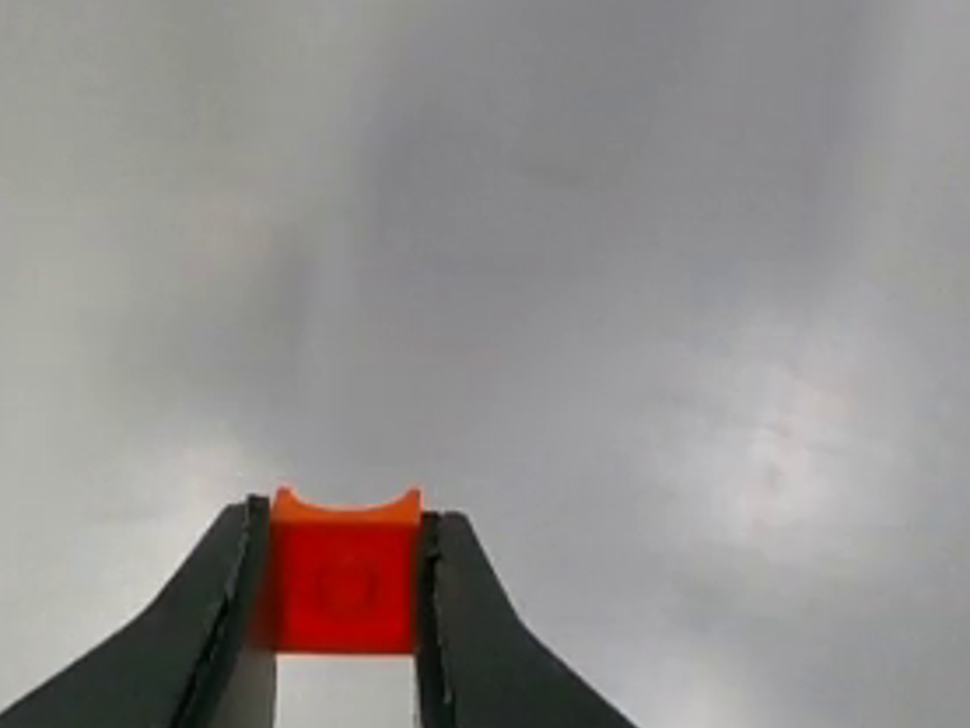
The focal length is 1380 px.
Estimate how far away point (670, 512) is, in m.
0.228
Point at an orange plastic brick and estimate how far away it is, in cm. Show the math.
Pixel: (344, 565)
Opposite edges: (346, 512), (346, 652)
Apparent size = 652 - 512 = 140 px
Real size ~ 1.5 cm
Depth = focal length * real size / apparent size = 1380 * 1.5 / 140 = 14.8 cm
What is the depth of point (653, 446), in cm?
22.6
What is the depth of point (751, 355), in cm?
22.3
